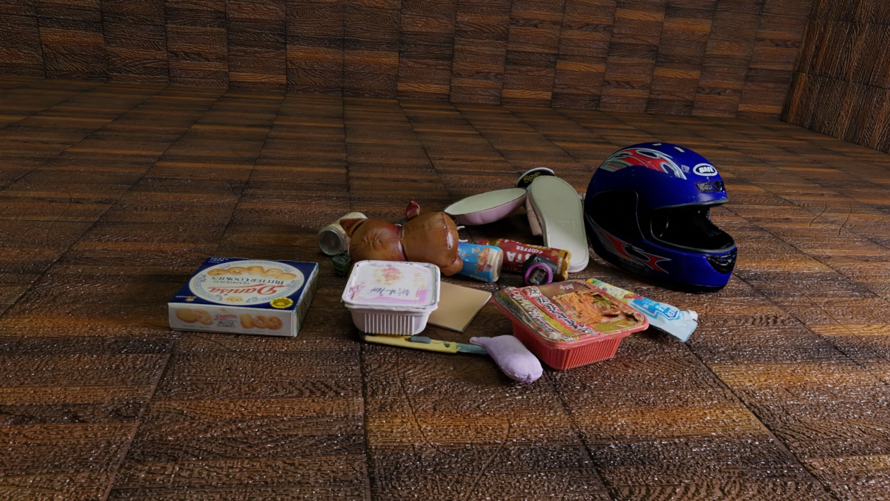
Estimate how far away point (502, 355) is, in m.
0.851
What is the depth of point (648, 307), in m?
1.033
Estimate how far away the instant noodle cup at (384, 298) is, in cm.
96.2
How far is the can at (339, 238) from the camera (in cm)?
122.6
